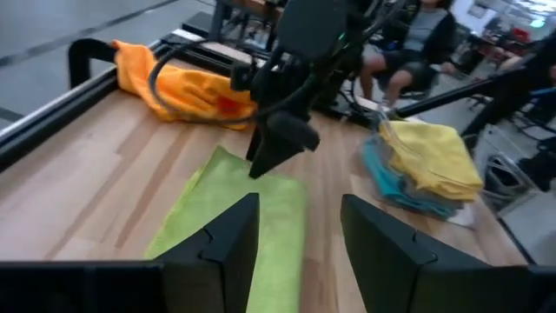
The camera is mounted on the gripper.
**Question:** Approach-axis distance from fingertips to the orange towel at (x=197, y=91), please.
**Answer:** 34.4 cm

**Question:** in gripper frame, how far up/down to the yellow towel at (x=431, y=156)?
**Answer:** 10.0 cm down

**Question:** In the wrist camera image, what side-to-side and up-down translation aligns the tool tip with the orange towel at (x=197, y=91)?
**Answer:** 13.8 cm left; 0.5 cm up

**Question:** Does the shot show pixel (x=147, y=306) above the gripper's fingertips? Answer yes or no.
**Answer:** No

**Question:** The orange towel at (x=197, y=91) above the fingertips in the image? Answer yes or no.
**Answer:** Yes

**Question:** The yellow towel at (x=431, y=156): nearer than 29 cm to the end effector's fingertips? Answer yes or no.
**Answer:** No

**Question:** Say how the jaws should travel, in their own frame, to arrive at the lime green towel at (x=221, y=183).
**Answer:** 8.7 cm left; 9.8 cm down; 23.5 cm forward

